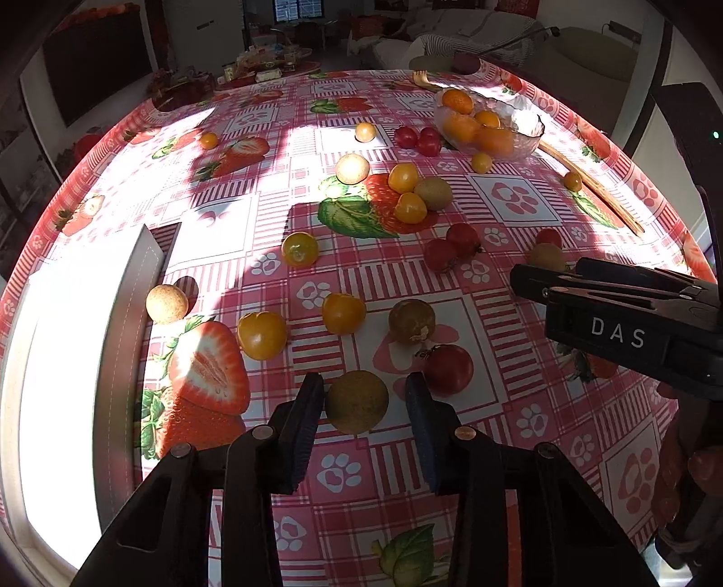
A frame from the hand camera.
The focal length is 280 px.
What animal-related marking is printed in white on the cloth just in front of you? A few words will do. Paw prints
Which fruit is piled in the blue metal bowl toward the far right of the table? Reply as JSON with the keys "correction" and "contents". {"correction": "the bowl is clear and see-through, not blue metal", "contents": "orange citrus-like fruit"}
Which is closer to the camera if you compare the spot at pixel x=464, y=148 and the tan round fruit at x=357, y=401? tan round fruit at x=357, y=401
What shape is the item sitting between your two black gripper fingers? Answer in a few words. Round, like a ball
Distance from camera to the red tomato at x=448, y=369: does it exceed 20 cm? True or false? False.
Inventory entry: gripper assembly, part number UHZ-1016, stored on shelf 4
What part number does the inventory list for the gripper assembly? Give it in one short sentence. The gripper assembly's part number is UHZ-1016.
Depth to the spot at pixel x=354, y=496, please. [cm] 10.0
